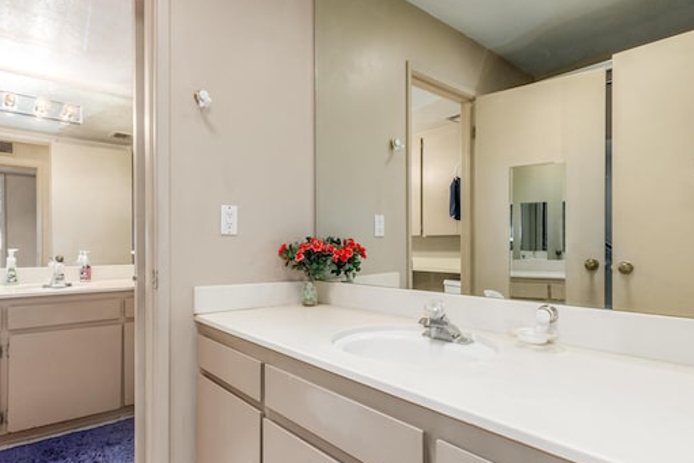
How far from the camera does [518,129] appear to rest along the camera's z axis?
1273 millimetres

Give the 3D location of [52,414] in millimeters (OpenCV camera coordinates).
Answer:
(-1703, 1058, 2104)

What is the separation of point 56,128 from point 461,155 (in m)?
2.75

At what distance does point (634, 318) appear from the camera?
98cm

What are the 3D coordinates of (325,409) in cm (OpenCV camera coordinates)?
(-5, 41, 89)

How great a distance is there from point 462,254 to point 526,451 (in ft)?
2.82

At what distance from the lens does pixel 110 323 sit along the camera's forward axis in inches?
92.1

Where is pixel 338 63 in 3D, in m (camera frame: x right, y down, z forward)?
(-0.04, -0.78, 1.87)

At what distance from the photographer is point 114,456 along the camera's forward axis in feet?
6.38

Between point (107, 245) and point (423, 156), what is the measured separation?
2.42m

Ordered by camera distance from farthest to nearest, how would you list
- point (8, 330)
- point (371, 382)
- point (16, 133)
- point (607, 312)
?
point (16, 133) → point (8, 330) → point (607, 312) → point (371, 382)

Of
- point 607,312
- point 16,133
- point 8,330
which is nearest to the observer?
point 607,312

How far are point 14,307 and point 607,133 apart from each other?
2746mm

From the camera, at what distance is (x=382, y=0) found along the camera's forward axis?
68.9 inches

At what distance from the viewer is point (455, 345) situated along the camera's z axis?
1.14 metres

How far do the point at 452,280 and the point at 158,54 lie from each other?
1324mm

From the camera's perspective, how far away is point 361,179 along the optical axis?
5.93 feet

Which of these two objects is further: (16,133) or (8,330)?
(16,133)

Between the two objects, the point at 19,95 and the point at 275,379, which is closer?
the point at 275,379

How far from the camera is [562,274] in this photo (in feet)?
3.77

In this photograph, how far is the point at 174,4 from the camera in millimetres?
1454

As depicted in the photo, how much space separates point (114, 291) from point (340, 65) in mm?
1881

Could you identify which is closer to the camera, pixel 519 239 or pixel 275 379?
pixel 275 379
